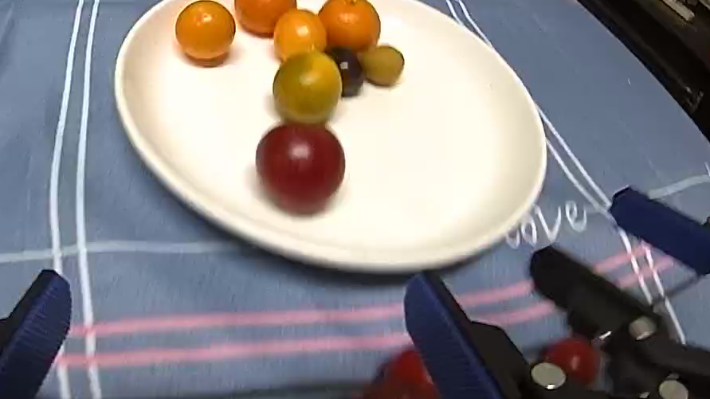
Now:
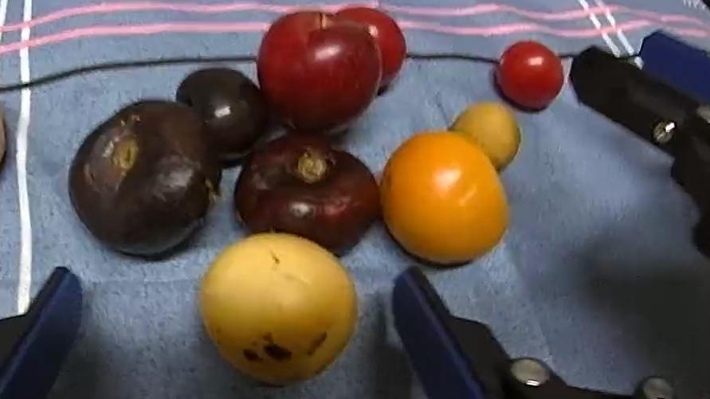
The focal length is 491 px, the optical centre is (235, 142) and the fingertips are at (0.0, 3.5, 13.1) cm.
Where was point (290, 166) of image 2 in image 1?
out of view
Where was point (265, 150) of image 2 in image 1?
out of view
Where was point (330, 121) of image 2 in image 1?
out of view
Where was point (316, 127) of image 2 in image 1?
out of view
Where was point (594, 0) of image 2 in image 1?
[636, 239]
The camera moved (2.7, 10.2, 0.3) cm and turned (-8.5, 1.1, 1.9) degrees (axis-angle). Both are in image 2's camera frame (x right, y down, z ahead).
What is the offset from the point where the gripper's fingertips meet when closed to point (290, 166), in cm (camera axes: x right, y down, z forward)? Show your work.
Match in image 1: out of view, so can't triangulate
Depth by eye ~ 13.8 cm
Right of the camera = (x - centre x) * depth / focal length = (290 - 235) * 13.8 / 491 = 1.5 cm
Down from the camera = (y - centre y) * depth / focal length = (166 - 142) * 13.8 / 491 = 0.7 cm
From the fingertips = (right, down, depth) - fingertips = (1.5, 0.7, 13.8) - (0.0, 3.5, 13.1) = (1.5, -2.8, 0.7) cm
Is that point where the fingertips would close? no
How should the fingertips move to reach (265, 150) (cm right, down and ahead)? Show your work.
Match in image 1: out of view, so can't triangulate
Depth by eye ~ 14.2 cm
Right of the camera = (x - centre x) * depth / focal length = (265 - 235) * 14.2 / 491 = 0.9 cm
Down from the camera = (y - centre y) * depth / focal length = (150 - 142) * 14.2 / 491 = 0.2 cm
From the fingertips = (right, down, depth) - fingertips = (0.9, 0.2, 14.2) - (0.0, 3.5, 13.1) = (0.9, -3.3, 1.1) cm
Is that point where the fingertips would close? no
